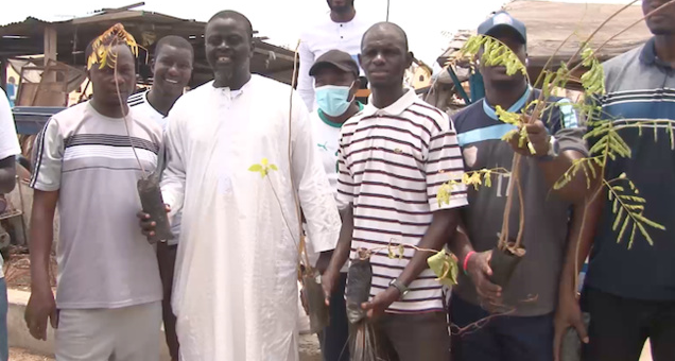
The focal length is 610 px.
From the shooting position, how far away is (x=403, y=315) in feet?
8.63

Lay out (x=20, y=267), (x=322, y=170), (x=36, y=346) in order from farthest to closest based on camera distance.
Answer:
(x=20, y=267), (x=36, y=346), (x=322, y=170)

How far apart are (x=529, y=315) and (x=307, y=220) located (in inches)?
41.7

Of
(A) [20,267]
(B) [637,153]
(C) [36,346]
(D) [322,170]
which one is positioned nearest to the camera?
(B) [637,153]

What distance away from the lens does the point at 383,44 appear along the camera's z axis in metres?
2.67

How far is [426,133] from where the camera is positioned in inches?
104

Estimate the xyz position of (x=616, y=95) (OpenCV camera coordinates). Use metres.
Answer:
(1.17, -0.36, 2.61)

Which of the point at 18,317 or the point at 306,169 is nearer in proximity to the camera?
the point at 306,169

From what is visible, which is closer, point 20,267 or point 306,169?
point 306,169

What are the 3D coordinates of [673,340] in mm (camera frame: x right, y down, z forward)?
(1358, 646, 2536)

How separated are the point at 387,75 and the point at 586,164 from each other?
888 millimetres

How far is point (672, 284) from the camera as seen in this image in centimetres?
247

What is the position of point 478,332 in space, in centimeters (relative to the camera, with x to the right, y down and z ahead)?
(62, 67, 273)

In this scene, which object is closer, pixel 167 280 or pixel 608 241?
pixel 608 241

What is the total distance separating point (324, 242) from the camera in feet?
9.32

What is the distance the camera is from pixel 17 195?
7.80m

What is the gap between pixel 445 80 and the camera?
5378mm

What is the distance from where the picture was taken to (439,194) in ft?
7.57

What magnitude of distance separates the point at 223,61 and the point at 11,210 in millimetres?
6151

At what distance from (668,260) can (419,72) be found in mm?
2444

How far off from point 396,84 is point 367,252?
759 millimetres

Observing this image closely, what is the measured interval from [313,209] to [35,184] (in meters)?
1.27

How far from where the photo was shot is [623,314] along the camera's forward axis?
260cm
